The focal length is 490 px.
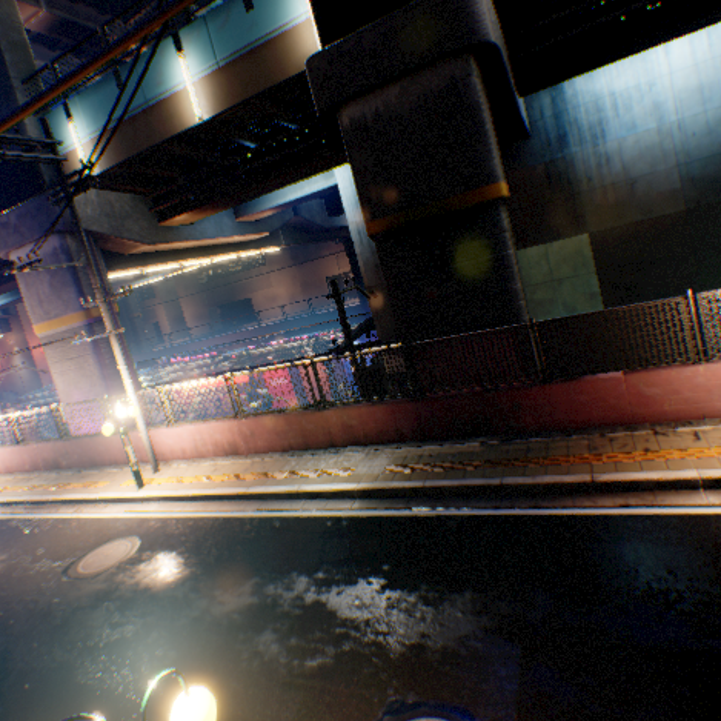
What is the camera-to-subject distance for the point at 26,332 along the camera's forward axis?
44.1 meters

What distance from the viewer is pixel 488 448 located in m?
10.2

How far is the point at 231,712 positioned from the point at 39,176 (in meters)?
17.0

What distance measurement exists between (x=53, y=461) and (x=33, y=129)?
11470 millimetres

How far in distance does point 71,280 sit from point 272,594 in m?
13.8

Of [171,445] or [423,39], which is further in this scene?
[171,445]

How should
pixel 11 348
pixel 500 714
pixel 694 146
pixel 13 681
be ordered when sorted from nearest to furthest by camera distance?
pixel 500 714 → pixel 13 681 → pixel 694 146 → pixel 11 348

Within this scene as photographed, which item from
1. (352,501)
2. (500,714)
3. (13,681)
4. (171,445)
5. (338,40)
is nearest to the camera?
(500,714)

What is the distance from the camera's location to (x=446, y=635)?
6.13m

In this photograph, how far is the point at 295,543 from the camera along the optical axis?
8.85 m

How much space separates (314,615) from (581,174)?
17735 millimetres

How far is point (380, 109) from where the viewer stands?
11.0 meters

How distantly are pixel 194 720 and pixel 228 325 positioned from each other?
68231 millimetres

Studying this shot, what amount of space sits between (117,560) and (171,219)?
44.9 feet

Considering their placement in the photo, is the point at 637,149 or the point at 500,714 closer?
the point at 500,714

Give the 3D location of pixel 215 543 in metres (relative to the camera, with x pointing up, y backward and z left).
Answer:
(-3.46, -9.51, 2.82)

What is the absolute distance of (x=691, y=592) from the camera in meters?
5.98

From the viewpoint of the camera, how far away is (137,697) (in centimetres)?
624

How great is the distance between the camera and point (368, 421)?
11.6 meters

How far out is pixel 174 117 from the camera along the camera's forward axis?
45.2ft

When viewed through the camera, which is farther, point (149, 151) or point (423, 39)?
point (149, 151)

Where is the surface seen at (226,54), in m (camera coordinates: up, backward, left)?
(8.43, -12.63, 3.71)

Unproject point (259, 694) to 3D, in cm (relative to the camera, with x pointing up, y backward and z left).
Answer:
(-381, -590, 121)
